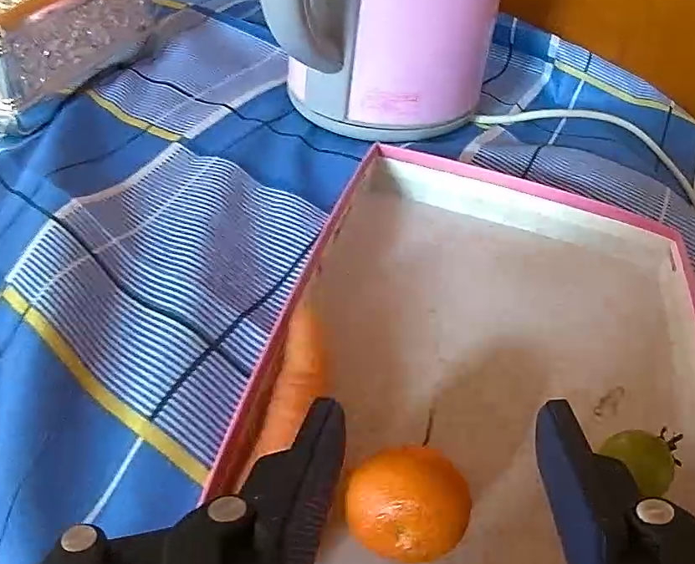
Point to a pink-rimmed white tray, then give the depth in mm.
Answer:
(527, 212), 275 mm

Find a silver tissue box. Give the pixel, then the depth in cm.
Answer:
(50,37), 30.7 cm

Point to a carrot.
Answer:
(297, 379)

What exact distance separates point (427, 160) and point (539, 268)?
87mm

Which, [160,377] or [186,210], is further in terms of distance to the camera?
[186,210]

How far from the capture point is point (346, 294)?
0.782ft

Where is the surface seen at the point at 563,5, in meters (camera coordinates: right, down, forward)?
(0.195, -0.266, 0.405)

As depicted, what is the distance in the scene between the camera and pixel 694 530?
0.200ft

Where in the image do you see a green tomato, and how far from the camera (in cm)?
(644,454), 15.8 cm

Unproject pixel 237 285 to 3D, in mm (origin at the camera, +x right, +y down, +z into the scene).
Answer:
(-52, 2, 239)

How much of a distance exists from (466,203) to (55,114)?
320mm

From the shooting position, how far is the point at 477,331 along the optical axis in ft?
0.764

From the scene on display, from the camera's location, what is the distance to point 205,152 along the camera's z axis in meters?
0.315

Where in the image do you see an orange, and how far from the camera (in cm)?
[407,505], 14.4 cm

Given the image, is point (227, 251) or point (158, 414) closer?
point (158, 414)

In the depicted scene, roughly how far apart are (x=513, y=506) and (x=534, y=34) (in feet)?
1.350

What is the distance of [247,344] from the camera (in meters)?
0.215

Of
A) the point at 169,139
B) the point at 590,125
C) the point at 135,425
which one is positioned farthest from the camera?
the point at 590,125

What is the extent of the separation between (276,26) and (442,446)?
0.221 meters

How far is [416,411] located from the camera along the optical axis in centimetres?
20.3

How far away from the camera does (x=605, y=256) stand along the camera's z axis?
0.271m

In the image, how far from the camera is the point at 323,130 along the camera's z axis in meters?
0.340
